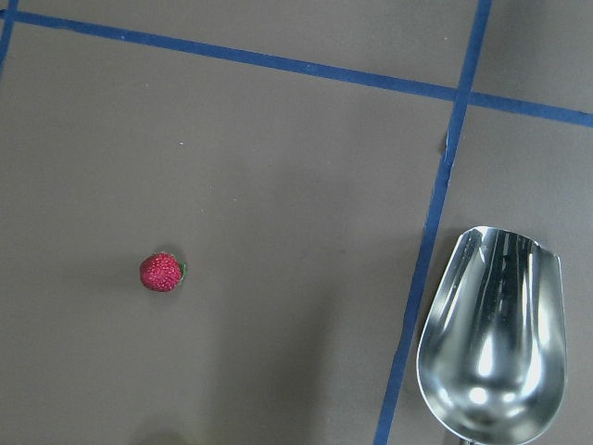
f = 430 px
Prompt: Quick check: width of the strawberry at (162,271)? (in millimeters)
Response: Around 35mm, I'd say.

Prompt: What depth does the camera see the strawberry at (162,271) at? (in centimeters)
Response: Roughly 33.7cm from the viewpoint.

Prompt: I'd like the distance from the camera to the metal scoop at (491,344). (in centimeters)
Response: I'd say 30.9cm.

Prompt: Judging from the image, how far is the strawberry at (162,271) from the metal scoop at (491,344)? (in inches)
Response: Somewhere around 10.0in.

